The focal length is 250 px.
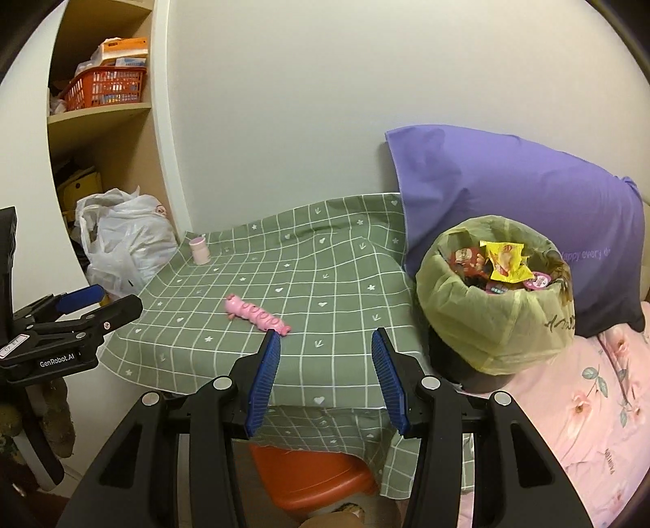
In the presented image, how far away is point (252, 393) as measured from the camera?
7.5 cm

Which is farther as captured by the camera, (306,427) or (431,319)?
(306,427)

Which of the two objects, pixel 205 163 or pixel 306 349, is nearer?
pixel 306 349

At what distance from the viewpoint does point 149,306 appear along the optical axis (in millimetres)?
488

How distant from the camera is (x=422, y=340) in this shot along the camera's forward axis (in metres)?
0.37

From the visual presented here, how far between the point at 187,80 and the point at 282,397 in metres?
0.79

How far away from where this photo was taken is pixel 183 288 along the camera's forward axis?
0.55 meters

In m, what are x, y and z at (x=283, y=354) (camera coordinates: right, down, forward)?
(-0.062, 0.122, 0.361)

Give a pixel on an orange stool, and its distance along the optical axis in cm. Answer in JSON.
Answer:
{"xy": [308, 485], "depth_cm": 52.1}

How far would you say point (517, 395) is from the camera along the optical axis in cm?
33.8

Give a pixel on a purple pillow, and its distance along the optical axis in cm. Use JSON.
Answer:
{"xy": [507, 190], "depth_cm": 41.2}

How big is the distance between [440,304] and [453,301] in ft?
0.07

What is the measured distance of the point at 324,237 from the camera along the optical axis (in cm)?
59.2

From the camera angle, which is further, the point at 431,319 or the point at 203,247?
the point at 203,247

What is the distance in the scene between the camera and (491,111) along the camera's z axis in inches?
17.13

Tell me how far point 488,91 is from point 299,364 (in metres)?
0.75

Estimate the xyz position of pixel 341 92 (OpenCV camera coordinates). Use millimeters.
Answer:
(41, -420, 474)

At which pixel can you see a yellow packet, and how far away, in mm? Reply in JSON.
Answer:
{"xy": [506, 262], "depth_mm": 299}

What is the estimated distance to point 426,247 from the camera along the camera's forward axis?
50.1 cm

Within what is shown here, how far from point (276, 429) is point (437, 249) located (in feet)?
1.63
